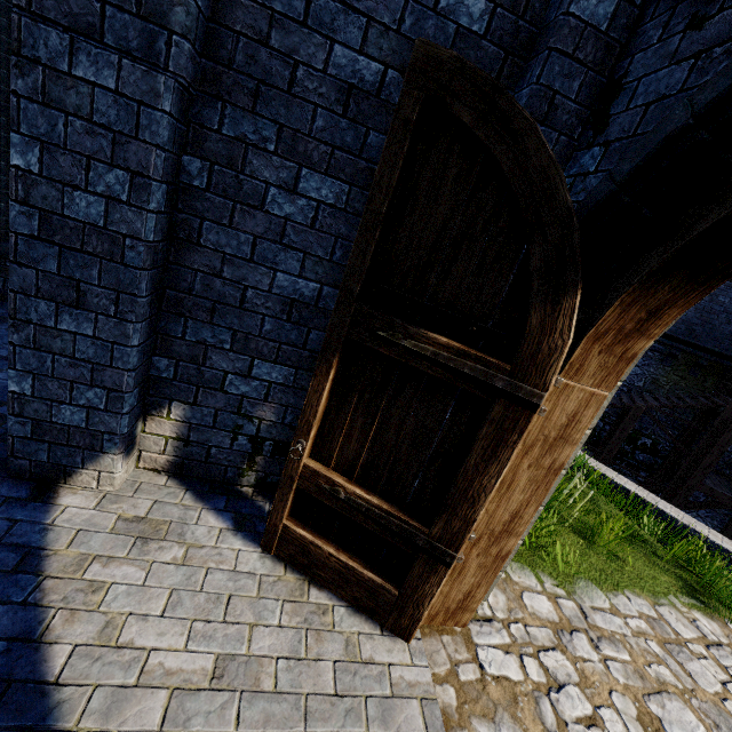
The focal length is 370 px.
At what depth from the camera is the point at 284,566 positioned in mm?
2908

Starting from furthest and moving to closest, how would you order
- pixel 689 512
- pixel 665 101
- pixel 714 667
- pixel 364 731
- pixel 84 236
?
pixel 689 512 → pixel 714 667 → pixel 84 236 → pixel 364 731 → pixel 665 101

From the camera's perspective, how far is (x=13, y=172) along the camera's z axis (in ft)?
6.98

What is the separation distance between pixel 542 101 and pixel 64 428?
4063 mm

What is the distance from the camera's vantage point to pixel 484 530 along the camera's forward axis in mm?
2572

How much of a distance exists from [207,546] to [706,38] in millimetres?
4282

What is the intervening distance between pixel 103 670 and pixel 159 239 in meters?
2.57

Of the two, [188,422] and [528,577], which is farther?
[528,577]

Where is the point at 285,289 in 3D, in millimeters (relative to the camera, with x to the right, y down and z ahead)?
(-634, -598, 2877)

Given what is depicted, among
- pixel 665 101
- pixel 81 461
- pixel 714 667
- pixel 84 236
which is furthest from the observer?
pixel 714 667

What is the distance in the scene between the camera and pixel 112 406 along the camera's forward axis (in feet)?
8.98

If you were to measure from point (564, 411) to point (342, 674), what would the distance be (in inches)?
86.2

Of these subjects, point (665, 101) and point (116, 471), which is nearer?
point (665, 101)

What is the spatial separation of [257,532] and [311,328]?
179cm

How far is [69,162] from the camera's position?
2148 millimetres

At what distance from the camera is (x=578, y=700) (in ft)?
8.93

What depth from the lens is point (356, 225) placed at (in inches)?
109

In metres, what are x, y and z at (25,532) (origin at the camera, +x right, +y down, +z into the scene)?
(-2.32, 1.14, 2.50)

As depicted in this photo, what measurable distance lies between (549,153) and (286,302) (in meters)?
1.98

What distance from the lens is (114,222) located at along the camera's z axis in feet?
7.52

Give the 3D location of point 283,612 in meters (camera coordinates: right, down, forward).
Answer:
(-0.58, 1.74, 2.58)

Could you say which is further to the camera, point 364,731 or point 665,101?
point 364,731

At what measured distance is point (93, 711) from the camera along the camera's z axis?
183 cm
